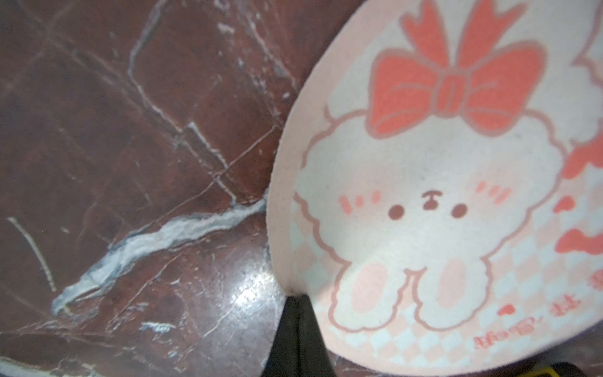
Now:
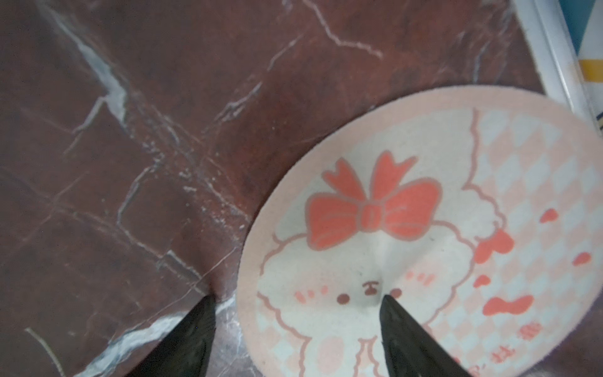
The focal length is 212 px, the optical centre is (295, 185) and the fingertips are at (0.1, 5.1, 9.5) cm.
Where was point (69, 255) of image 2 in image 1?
[65, 115]
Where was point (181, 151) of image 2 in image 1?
out of view
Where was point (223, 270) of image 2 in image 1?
[255, 159]
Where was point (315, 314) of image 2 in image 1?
[360, 231]
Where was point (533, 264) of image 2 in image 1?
out of view
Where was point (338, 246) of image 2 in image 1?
[402, 134]
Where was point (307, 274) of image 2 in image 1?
[359, 172]
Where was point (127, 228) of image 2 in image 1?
[141, 83]
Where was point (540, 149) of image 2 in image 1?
out of view
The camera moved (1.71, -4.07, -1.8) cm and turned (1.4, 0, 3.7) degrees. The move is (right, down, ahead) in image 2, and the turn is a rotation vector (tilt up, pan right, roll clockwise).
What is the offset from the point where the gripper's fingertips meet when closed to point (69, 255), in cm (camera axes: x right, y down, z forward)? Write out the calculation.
In image 1: (65, 115)
Lens distortion: small
With the camera's turn undone = (65, 115) rotated by (-1.4, 0, -3.7) degrees = (63, 136)
Disparity in y = 136 - 255 = -119 px
Pixels from centre = 136 - 185 = -49 px
Depth = (focal length · move down - pixels from centre · move ahead) / disparity = (212 · (-4.07) - (-49) · (-1.8)) / (-119) = (-862.84 - 88.2) / (-119) = -951.04 / (-119) = 8.0 cm
Right of the camera ≈ -8.6 cm
Down from the camera ≈ 2.5 cm
Offset = (right, down, depth) - fingertips = (-8.6, 2.5, 8.0) - (0.1, 5.1, 9.5) = (-8.7, -2.6, -1.5) cm
Between the fingers? no
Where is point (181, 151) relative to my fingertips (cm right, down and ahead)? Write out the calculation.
In image 1: out of view, so can't triangulate
Depth ≈ 7.6 cm
Right of the camera = (x - centre x) · depth / focal length = (181 - 295) · 7.6 / 212 = -4.1 cm
Down from the camera = (y - centre y) · depth / focal length = (151 - 185) · 7.6 / 212 = -1.2 cm
Offset = (right, down, depth) - fingertips = (-4.1, -1.2, 7.6) - (0.1, 5.1, 9.5) = (-4.2, -6.3, -1.9) cm
Between the fingers? no
